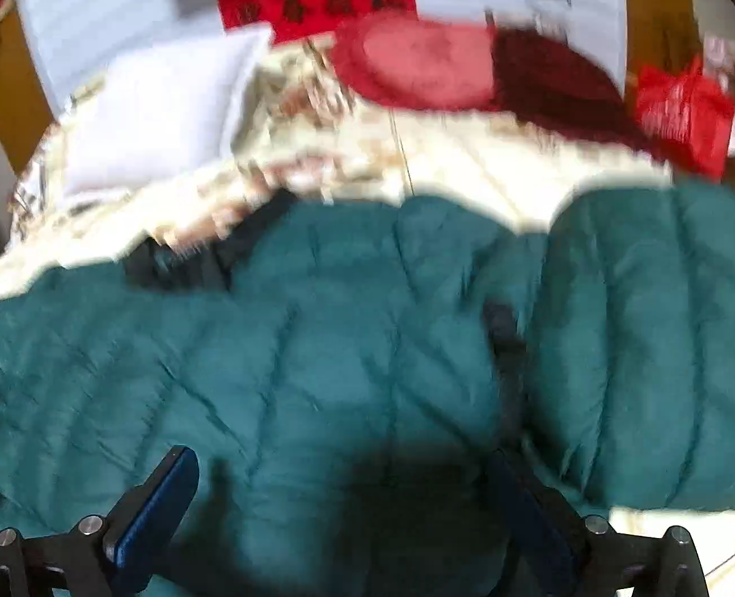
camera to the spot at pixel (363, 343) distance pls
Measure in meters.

0.183

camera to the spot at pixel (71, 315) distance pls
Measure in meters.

0.224

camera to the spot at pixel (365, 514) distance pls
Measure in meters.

0.115

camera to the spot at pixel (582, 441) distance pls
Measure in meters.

0.111

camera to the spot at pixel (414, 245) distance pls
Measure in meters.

0.223

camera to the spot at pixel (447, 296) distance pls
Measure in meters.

0.191

